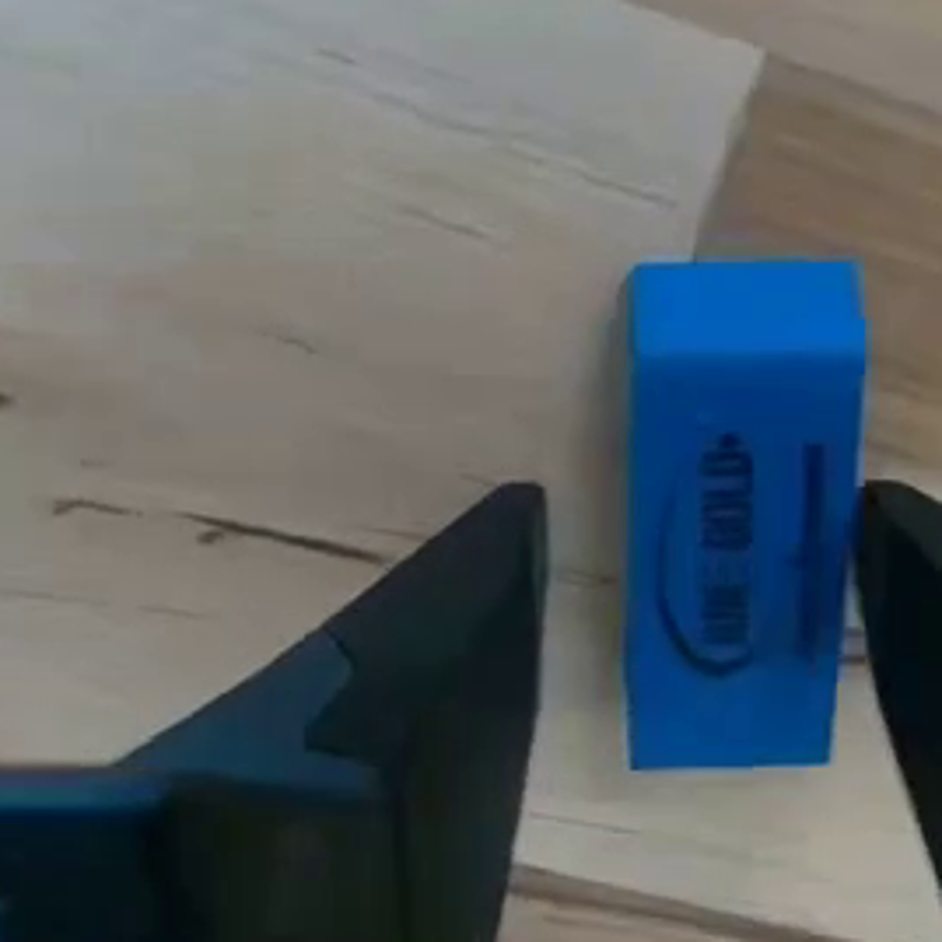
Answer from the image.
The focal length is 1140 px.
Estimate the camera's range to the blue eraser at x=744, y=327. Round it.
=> 10 cm, roughly.
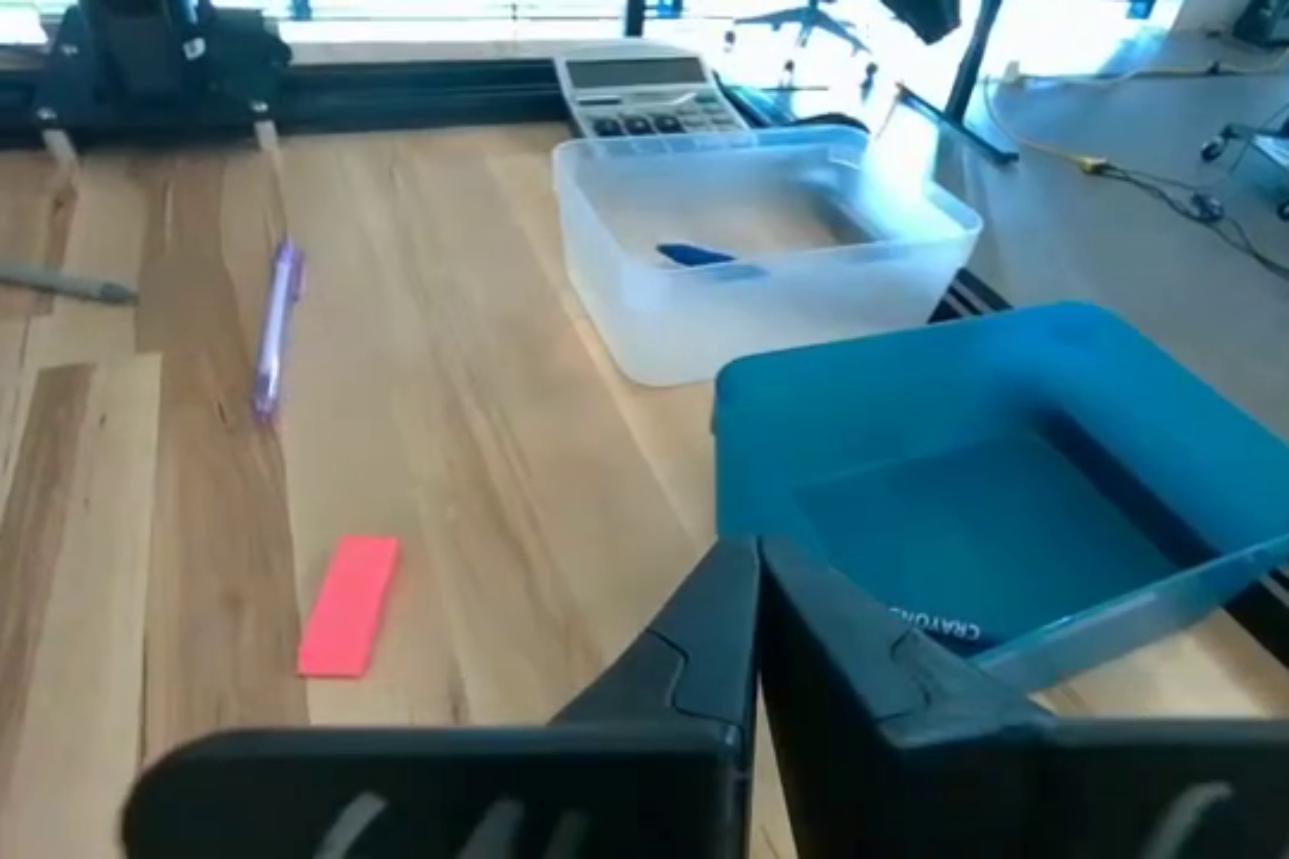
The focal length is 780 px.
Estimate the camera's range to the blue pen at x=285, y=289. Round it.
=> 37 cm, roughly.
